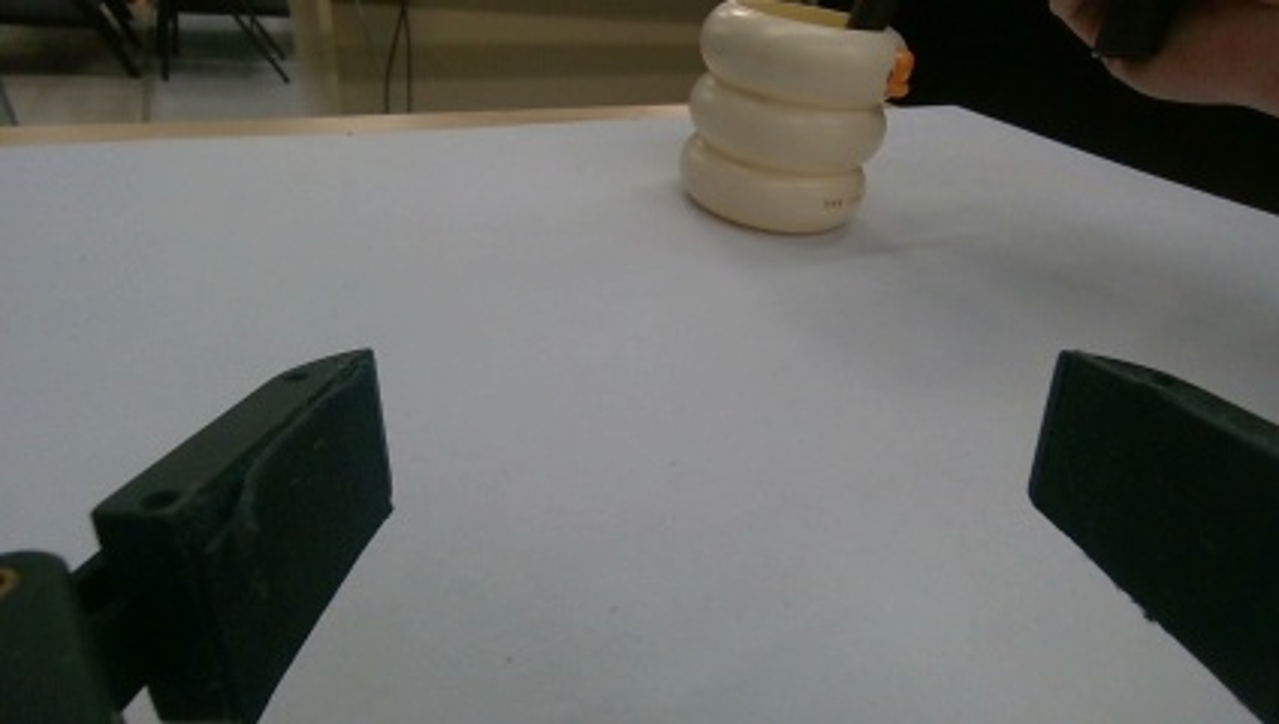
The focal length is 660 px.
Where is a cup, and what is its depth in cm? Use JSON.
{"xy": [806, 73], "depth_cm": 29.4}
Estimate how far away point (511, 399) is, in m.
0.209
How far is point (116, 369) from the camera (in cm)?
19.4
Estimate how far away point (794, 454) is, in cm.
20.6
